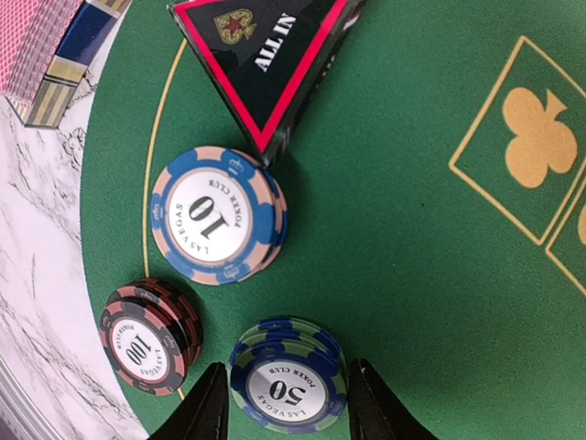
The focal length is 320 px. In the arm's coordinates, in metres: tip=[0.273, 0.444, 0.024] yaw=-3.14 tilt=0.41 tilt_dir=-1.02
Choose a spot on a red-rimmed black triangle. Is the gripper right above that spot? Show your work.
Red-rimmed black triangle: pixel (265, 55)
Spot straight below the gripper: (289, 377)
Offset right in the image: about -0.005 m
Offset up in the image: about 0.099 m
Image right, in the arm's axes = (cos(yaw), sin(yaw)) = (cos(-3.14), sin(-3.14)) = (-1.000, -0.002)
Image up, in the arm's axes = (-sin(yaw), cos(yaw)) = (0.002, -1.000)
Move = offset right * image right + offset up * image up = -0.005 * (-1.000, -0.002) + 0.099 * (0.002, -1.000) = (0.005, -0.099) m
Goal = tip + move = (0.273, 0.444) + (0.005, -0.099) = (0.278, 0.345) m
Length of the move = sqrt(0.005^2 + (-0.099)^2) = 0.099 m
Lined up (within 0.02 m)? 0.099 >= 0.02, so no
